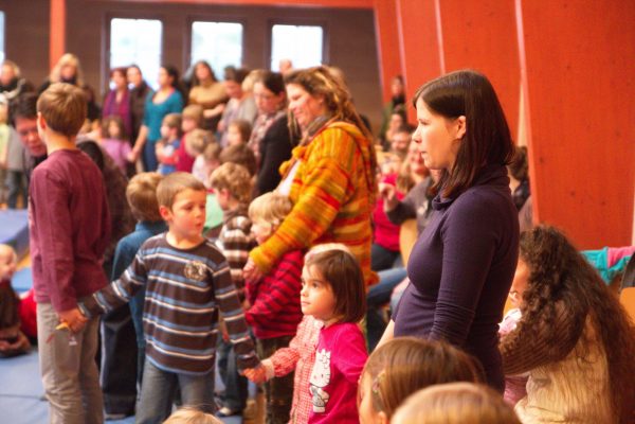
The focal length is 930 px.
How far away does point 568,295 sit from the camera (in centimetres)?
284

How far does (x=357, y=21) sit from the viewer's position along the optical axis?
17438 millimetres

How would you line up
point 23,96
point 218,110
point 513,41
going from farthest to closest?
point 218,110, point 513,41, point 23,96

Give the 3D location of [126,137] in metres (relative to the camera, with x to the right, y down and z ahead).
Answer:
(-2.17, -0.85, 10.63)

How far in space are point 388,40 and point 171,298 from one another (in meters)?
10.5

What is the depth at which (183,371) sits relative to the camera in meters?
3.67

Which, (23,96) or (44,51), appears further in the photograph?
(44,51)

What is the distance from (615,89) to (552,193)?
21.4 inches

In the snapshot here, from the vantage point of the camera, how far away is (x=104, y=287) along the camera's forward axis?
380 centimetres

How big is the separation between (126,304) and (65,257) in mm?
992

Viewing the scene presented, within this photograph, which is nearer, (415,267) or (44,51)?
(415,267)

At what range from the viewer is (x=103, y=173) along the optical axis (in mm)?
4598

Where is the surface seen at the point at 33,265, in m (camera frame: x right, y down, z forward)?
(-1.15, 0.22, 3.78)

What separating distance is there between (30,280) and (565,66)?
16.7ft

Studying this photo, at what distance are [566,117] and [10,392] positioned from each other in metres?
3.23

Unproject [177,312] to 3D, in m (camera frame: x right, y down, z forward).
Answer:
(-0.55, 0.39, 3.68)

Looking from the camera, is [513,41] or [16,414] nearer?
[16,414]

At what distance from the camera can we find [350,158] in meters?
3.83

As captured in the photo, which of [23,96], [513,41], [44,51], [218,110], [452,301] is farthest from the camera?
[44,51]

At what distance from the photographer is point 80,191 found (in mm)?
3717

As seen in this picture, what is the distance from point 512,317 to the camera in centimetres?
310

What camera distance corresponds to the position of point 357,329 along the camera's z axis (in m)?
3.14

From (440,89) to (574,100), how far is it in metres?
2.19
